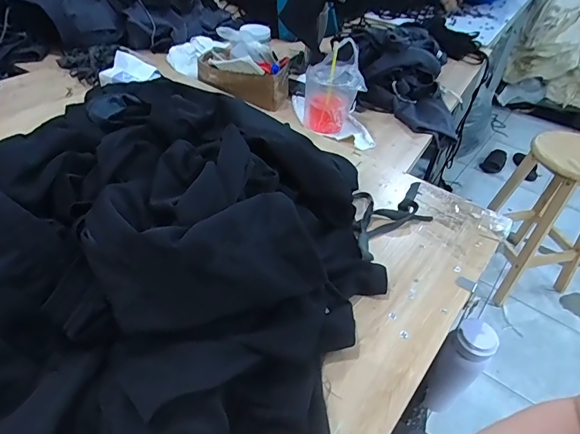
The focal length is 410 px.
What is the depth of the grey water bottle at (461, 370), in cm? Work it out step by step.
Edge pixels: (487, 323), (427, 408)
Physical size ≈ 19.0 cm
Size in pixels = √((487 - 427)² + (408 - 323)²) = 104 px
Depth = focal length · physical size / size in pixels = 410 · 19.0 / 104 = 74.9 cm
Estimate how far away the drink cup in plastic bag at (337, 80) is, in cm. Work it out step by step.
Edge pixels: (351, 38), (307, 128)
Physical size ≈ 24.6 cm
Size in pixels = √((351 - 307)² + (128 - 38)²) = 100 px
Depth = focal length · physical size / size in pixels = 410 · 24.6 / 100 = 100.9 cm
